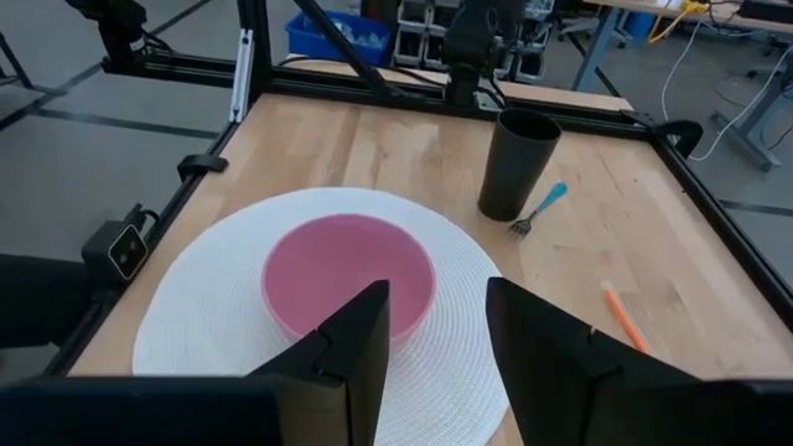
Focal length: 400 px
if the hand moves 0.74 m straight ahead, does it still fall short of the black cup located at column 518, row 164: No.
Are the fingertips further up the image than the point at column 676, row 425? Yes.
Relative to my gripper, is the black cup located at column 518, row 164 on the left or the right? Right.
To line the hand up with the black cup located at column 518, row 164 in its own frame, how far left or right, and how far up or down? Right 0.130 m, down 0.042 m.
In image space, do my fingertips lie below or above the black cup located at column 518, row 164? Below.
